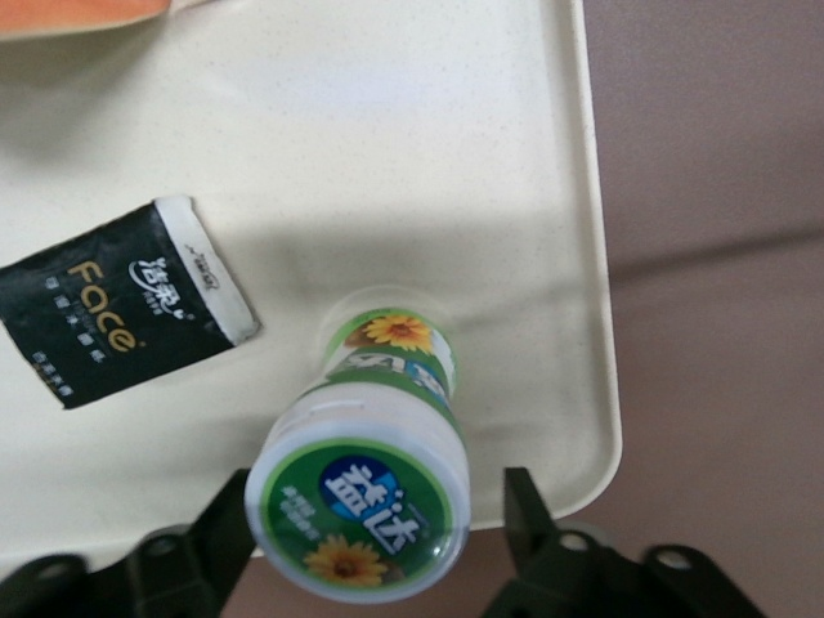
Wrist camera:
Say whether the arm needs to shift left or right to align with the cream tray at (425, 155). Right, as far as I can tell.
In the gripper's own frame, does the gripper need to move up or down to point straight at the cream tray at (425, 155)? It's up in the gripper's frame.
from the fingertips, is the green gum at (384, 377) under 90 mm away yes
